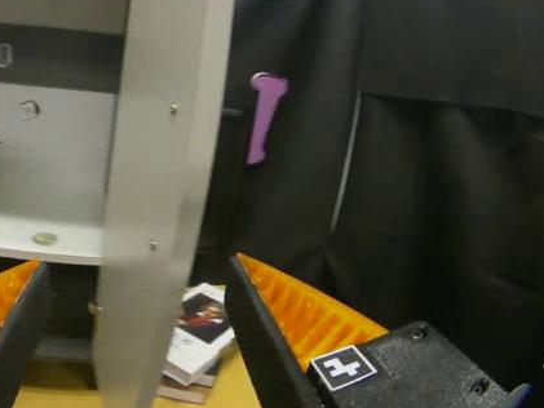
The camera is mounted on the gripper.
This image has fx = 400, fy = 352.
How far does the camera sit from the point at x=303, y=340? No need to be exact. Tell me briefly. Roughly 11 cm from the viewpoint.
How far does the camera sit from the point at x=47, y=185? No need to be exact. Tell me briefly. Roughly 60 cm from the viewpoint.
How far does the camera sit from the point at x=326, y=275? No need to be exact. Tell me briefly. Roughly 137 cm from the viewpoint.
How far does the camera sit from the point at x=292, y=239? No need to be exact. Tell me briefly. Roughly 134 cm from the viewpoint.
